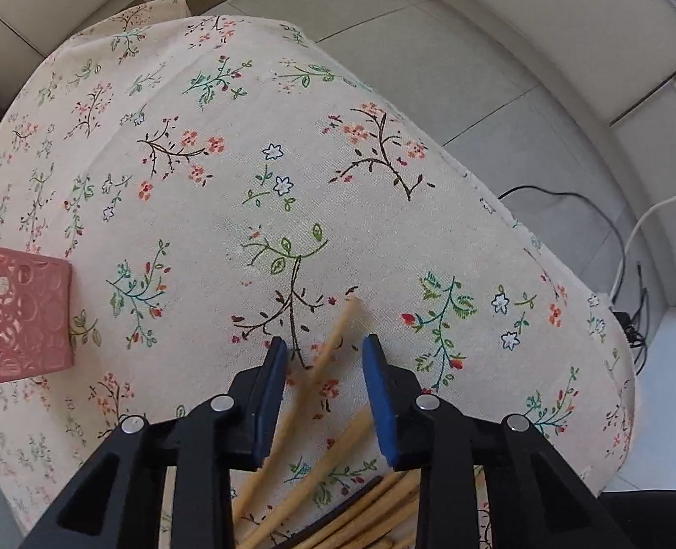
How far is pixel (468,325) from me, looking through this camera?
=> 0.116 m
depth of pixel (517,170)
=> 0.390 m
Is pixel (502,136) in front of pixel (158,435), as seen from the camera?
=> No
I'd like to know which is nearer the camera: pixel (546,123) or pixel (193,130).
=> Pixel (193,130)
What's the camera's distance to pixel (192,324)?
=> 0.120 m
